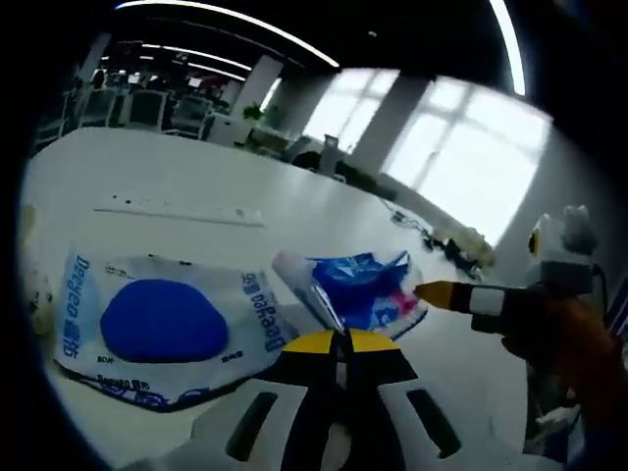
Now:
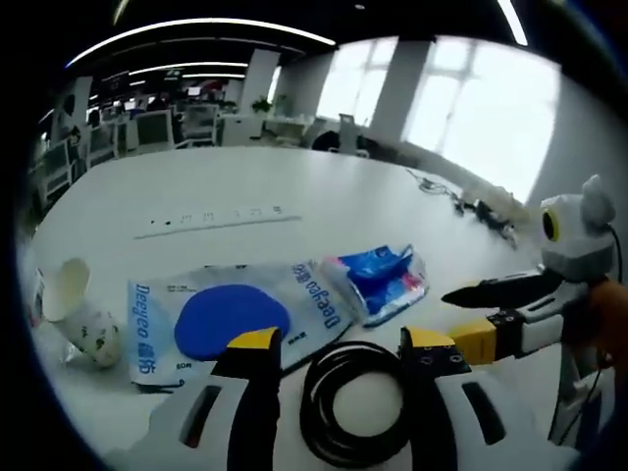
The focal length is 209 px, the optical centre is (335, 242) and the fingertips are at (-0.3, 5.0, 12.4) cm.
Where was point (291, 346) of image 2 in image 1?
[224, 365]
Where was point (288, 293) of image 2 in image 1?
[231, 304]
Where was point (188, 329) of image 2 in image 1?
[117, 319]
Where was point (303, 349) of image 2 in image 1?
[237, 371]
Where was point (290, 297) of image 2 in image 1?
[232, 308]
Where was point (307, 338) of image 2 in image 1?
[243, 358]
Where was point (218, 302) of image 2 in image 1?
[154, 297]
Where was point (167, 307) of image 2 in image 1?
[101, 289]
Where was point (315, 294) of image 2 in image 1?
[260, 310]
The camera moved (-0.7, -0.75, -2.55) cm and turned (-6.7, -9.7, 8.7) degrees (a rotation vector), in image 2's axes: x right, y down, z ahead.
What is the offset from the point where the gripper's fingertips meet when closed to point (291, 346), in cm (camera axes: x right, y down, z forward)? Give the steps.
Match in image 1: (224, 365)
Lens distortion: too large to triangulate
Depth ≈ 16.2 cm
Right of the camera ≈ -3.8 cm
Down from the camera ≈ 9.1 cm
Offset = (right, down, depth) − fingertips = (-3.8, 9.1, 16.2) − (-0.3, 5.0, 12.4) = (-3.5, 4.1, 3.8) cm
Between the fingers? no
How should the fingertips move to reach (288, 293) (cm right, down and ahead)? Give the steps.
Match in image 1: (231, 304)
Lens distortion: too large to triangulate
Depth ≈ 20.8 cm
Right of the camera ≈ -4.8 cm
Down from the camera ≈ 5.4 cm
Offset = (right, down, depth) − fingertips = (-4.8, 5.4, 20.8) − (-0.3, 5.0, 12.4) = (-4.5, 0.4, 8.4) cm
Between the fingers? no
